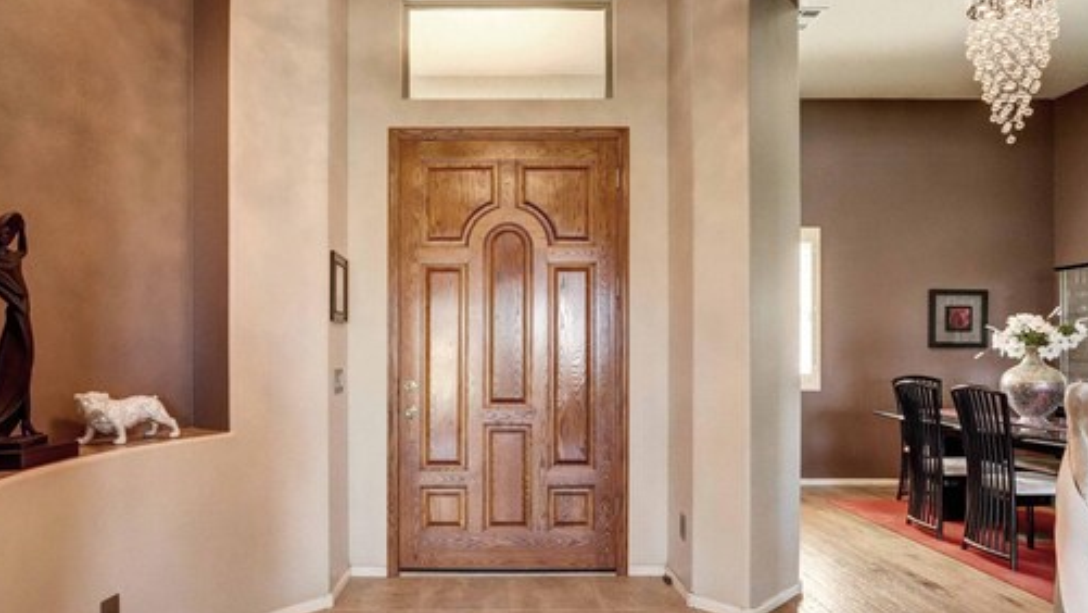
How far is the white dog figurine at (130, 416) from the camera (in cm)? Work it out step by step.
Edges: (82, 418), (176, 419)
Physical size ≈ 34.7 cm
Size in the image = √((176 - 82)² + (419 - 418)²) = 94 px
Focal length ≈ 620 px
Depth = focal length × physical size / size in the image = 620 × 34.7 / 94 = 228.9 cm
